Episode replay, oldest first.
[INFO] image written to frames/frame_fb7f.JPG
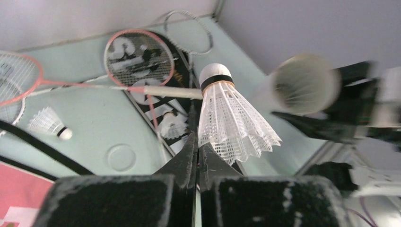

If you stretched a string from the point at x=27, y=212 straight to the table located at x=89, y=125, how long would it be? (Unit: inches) About 8.1 inches.
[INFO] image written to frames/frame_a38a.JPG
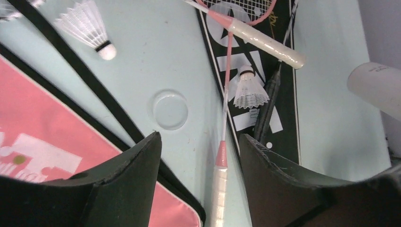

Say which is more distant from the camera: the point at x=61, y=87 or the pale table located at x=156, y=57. The pale table located at x=156, y=57 is deeper.
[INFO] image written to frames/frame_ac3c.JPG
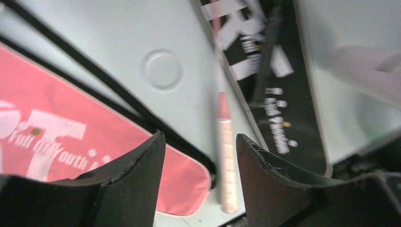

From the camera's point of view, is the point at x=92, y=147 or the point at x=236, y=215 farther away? The point at x=236, y=215 is further.
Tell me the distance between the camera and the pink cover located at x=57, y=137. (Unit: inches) That's 12.1 inches.
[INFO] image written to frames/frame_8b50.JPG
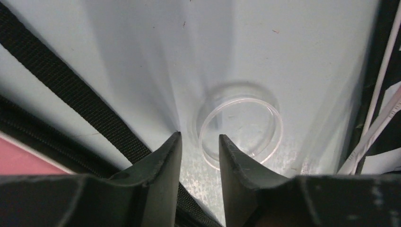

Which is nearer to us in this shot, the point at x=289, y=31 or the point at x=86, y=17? Looks like the point at x=86, y=17.
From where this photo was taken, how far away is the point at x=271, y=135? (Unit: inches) Roughly 6.6 inches.
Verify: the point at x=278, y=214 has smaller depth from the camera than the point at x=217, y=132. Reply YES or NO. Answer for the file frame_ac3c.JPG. YES
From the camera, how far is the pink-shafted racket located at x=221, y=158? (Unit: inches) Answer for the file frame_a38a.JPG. The camera is 14.0 inches from the pink-shafted racket located at x=221, y=158.
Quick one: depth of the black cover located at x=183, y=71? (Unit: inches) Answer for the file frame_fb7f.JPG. The depth is 26.4 inches.
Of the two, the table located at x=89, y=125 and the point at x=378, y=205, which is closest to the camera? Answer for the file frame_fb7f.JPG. It's the table located at x=89, y=125.
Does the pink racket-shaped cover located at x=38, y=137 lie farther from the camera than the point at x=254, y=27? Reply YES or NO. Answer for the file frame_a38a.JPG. NO
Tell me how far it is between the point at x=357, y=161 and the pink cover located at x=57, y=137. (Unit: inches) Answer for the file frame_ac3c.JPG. About 22.1 inches, straight-line.
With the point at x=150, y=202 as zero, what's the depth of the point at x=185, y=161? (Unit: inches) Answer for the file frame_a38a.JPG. By about 9.5 inches.
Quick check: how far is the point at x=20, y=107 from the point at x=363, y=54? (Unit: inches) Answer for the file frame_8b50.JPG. About 9.1 inches.
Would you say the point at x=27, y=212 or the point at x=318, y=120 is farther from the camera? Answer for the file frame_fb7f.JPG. The point at x=27, y=212.
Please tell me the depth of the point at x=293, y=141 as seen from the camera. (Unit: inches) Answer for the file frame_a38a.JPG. 16.7 inches.
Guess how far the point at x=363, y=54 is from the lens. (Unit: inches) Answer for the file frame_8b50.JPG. Somewhere near 5.7 inches.
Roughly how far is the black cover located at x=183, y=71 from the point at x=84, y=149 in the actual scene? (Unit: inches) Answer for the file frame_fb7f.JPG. About 14.5 inches.
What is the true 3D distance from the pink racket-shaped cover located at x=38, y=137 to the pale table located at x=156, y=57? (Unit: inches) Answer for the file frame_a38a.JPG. Around 8.2 inches, point to point.
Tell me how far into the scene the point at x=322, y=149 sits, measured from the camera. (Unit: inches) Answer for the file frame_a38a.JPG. Maybe 19.4 inches.
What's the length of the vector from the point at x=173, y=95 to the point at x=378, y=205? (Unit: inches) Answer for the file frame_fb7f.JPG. approx 28.5 inches
